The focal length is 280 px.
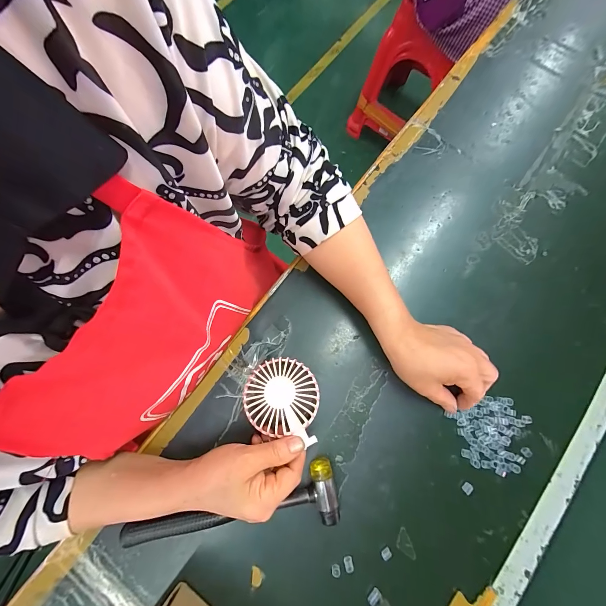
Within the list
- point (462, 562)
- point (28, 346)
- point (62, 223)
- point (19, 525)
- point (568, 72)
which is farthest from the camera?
point (568, 72)

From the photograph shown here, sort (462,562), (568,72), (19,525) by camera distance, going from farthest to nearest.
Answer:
(568,72)
(462,562)
(19,525)

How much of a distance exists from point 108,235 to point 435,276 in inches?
14.52

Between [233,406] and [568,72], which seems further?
[568,72]

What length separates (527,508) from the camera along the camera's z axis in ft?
1.041

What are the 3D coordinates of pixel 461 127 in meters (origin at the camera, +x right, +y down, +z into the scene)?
(0.240, -0.266, 0.425)

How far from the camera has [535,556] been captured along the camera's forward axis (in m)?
0.315

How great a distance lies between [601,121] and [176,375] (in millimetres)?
690

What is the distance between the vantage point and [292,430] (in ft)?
0.994

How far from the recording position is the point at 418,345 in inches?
11.78

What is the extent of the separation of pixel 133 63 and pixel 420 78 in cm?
145.7

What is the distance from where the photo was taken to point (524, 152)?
41.6 centimetres

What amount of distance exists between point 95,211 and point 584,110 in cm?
66.4

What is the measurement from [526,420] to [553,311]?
14.6 centimetres

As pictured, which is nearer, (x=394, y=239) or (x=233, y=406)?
(x=233, y=406)

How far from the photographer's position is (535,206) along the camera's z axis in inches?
15.85

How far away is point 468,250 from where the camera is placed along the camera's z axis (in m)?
0.385

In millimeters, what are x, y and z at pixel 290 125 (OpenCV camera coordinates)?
(-11, -160, 252)

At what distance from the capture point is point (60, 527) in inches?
10.07

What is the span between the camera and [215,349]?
307mm

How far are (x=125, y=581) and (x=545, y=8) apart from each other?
40.36 inches

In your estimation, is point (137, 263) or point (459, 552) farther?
point (459, 552)

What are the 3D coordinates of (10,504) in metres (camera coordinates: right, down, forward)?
(-0.256, 0.176, 0.245)
